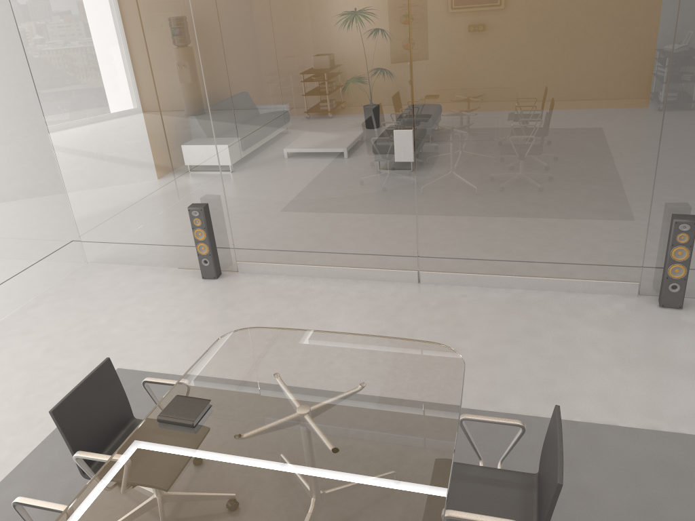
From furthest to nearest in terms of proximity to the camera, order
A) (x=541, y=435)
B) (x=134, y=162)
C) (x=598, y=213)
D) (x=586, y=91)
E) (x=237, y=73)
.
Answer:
(x=134, y=162)
(x=237, y=73)
(x=598, y=213)
(x=586, y=91)
(x=541, y=435)

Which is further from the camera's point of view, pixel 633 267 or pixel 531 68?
pixel 633 267

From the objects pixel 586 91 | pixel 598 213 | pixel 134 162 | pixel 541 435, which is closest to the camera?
pixel 541 435

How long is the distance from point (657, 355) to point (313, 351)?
2.40 meters

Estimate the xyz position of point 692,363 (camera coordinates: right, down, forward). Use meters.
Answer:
(2.21, 0.66, 3.86)

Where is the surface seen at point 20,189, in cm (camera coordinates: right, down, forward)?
(-289, -62, 530)

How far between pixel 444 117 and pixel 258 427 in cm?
284

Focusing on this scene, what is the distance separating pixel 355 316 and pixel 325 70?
1907 mm

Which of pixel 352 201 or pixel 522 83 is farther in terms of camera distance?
pixel 352 201

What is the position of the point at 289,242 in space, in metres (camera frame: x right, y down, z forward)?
(-0.52, -0.16, 5.34)

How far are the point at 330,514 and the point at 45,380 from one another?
303 centimetres

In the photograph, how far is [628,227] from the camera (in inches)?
176

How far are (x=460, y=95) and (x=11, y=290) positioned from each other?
4130 millimetres

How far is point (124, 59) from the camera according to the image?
16.5 ft

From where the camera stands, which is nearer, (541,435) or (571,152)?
(541,435)

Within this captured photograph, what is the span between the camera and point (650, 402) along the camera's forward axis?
11.7 feet

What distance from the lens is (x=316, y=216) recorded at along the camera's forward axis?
5.15 metres

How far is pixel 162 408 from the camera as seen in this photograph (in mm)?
2728

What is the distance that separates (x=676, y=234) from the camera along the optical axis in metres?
4.22

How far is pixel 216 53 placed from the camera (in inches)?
188

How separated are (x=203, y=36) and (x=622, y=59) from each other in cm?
308

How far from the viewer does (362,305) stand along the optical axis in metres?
4.89

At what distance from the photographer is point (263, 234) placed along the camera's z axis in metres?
5.38
